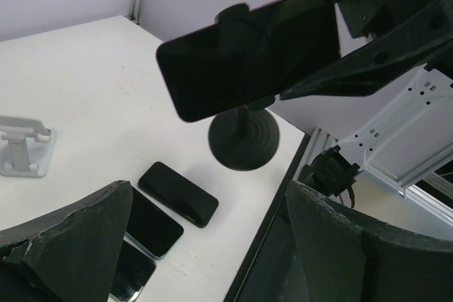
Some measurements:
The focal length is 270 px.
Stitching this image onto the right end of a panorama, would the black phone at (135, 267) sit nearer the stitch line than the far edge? yes
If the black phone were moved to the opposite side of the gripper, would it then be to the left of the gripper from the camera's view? no
